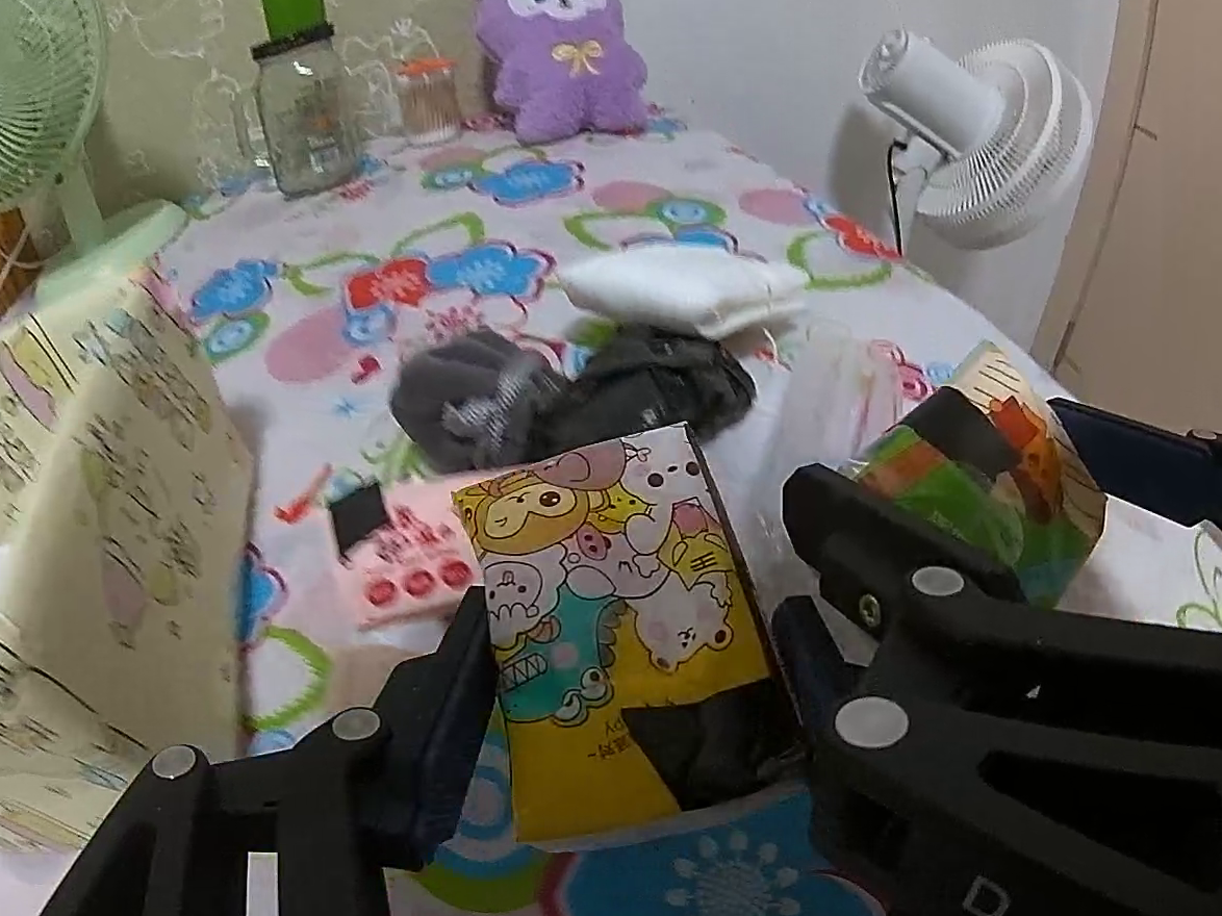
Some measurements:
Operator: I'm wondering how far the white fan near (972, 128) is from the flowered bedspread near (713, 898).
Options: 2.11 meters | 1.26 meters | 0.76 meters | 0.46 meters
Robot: 0.76 meters
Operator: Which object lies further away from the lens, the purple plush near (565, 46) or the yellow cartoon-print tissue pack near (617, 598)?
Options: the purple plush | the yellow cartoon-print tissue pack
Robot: the purple plush
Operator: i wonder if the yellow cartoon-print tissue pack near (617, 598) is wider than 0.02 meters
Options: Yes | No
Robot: Yes
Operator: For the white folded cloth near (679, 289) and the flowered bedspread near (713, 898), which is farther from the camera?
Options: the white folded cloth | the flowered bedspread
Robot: the white folded cloth
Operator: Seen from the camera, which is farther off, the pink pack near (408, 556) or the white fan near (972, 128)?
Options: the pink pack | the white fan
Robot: the white fan
